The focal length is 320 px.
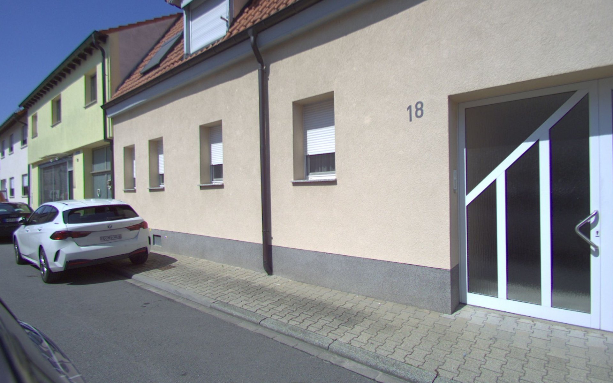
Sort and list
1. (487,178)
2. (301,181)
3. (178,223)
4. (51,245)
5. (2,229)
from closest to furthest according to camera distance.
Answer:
(487,178)
(301,181)
(51,245)
(178,223)
(2,229)

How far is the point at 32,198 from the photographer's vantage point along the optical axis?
59.6ft

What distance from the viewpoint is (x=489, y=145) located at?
375cm

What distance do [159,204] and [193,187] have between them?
1688 mm

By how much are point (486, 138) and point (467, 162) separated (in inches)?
13.2

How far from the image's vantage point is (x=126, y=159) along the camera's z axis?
9.82 m

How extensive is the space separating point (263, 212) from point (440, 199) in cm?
289

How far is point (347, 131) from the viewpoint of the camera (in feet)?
14.7

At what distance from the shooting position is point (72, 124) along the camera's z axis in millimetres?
12622

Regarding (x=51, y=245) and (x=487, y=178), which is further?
(x=51, y=245)

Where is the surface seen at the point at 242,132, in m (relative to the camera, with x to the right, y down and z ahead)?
(-1.11, -1.06, 5.98)

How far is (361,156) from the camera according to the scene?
4352 mm

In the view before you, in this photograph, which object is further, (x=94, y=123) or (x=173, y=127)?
(x=94, y=123)

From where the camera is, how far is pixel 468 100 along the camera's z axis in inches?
154

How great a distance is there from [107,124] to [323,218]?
8.90 meters

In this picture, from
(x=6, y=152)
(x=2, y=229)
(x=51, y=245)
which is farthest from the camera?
(x=6, y=152)

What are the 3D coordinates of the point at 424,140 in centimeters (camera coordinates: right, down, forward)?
(147, -58, 381)

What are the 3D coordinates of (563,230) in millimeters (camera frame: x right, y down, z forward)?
(2720, 404, 3318)

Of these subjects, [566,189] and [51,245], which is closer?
[566,189]

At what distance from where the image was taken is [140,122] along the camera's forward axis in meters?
8.78

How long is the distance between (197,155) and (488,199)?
557 cm

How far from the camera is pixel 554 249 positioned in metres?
3.33

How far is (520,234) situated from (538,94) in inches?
58.4
